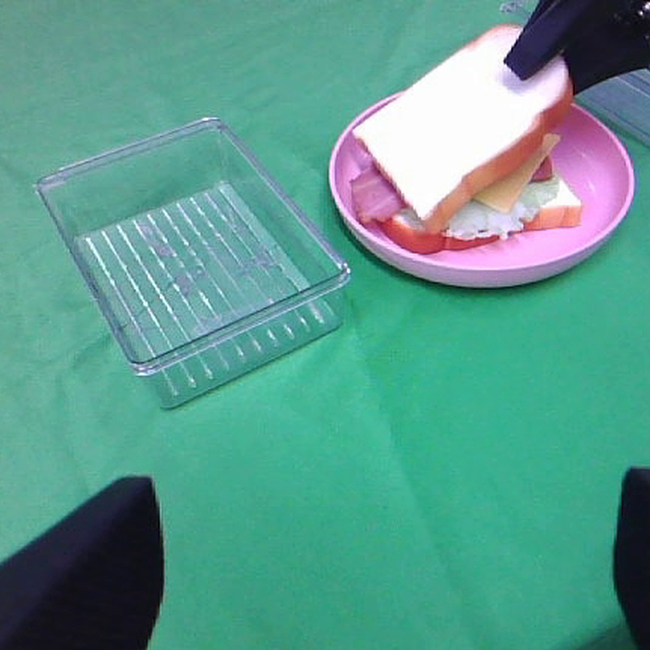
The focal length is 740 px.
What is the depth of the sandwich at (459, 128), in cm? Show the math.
Physical size ≈ 12.6 cm
Edges: (451, 54), (474, 246)
Apparent size = √((474 − 451)² + (246 − 54)²) = 193 px
Distance from the camera = focal length × physical size / apparent size = 740 × 12.6 / 193 = 48.3 cm
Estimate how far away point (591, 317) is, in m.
0.470
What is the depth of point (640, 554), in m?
0.111
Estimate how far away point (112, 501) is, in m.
0.105
